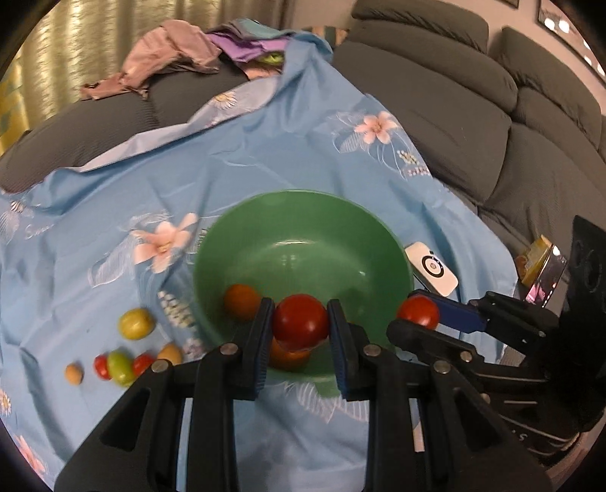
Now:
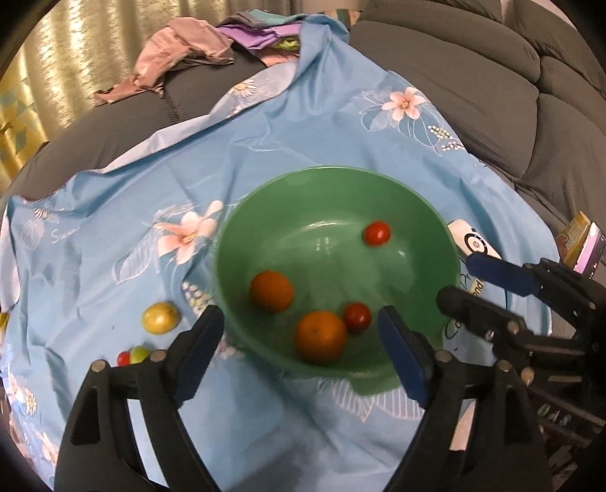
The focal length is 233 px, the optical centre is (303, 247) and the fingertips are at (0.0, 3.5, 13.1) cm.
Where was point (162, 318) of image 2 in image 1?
[139, 324]
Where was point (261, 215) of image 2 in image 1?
[235, 231]
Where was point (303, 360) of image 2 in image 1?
[271, 365]
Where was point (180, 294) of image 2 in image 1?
[155, 302]
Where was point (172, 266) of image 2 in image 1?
[149, 274]
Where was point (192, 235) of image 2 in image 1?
[167, 245]
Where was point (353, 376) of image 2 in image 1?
[316, 381]
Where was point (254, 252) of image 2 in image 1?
[228, 266]
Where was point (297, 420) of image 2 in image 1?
[267, 420]
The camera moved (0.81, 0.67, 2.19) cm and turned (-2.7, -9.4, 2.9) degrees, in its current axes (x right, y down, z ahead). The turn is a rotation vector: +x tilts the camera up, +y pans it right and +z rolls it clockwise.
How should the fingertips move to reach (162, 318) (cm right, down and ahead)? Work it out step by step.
In image 1: (139, 324)
Lens distortion: too large to triangulate
Estimated depth ≈ 19.6 cm
Right of the camera ≈ -14.3 cm
Down from the camera ≈ 7.3 cm
From the fingertips = (right, down, depth) - fingertips = (-14.3, 7.3, 19.6) - (0.0, 3.5, 13.1) = (-14.3, 3.8, 6.5) cm
Between the fingers? no
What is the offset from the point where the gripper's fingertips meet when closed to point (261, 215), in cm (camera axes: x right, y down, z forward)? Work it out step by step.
In image 1: (235, 231)
Lens distortion: too large to triangulate
Estimated depth ≈ 23.3 cm
Right of the camera ≈ -4.4 cm
Down from the camera ≈ -3.3 cm
From the fingertips = (right, down, depth) - fingertips = (-4.4, -3.3, 23.3) - (0.0, 3.5, 13.1) = (-4.4, -6.8, 10.2) cm
Between the fingers? no
